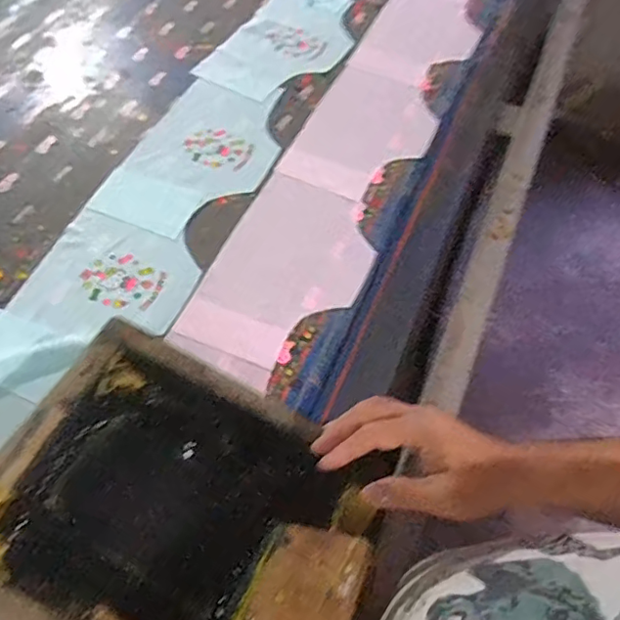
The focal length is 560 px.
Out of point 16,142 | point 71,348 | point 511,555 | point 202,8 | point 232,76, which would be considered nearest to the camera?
point 511,555

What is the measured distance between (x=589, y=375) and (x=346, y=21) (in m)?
1.384

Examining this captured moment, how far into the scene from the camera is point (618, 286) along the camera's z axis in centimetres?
206.8

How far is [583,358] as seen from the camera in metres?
1.875

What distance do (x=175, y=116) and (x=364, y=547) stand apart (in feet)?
2.108

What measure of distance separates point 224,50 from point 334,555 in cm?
77.4

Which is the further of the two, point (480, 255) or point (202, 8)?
point (202, 8)

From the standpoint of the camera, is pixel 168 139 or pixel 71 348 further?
pixel 168 139

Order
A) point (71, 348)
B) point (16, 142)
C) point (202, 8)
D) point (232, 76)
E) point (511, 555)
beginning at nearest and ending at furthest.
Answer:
1. point (511, 555)
2. point (71, 348)
3. point (16, 142)
4. point (232, 76)
5. point (202, 8)

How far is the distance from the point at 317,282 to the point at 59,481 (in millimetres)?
343

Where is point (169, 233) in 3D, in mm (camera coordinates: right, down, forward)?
(-169, -90, 686)

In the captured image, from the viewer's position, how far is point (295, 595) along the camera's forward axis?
400 millimetres

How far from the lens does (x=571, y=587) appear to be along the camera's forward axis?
31.4 centimetres

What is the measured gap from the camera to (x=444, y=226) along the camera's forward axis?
74.9cm

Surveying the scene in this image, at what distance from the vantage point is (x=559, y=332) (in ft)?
6.263

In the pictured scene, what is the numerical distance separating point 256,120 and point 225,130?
4.8 cm

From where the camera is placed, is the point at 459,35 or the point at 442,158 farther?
the point at 459,35

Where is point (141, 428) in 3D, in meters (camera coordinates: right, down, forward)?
(-0.155, 0.110, 0.505)

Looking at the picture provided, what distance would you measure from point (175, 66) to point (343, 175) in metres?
0.317

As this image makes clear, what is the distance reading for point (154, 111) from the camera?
0.815m

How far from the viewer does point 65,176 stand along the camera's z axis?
2.374 ft

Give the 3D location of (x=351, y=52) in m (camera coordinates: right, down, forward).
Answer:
(0.068, -0.413, 0.954)

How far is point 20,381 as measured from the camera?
0.556 m
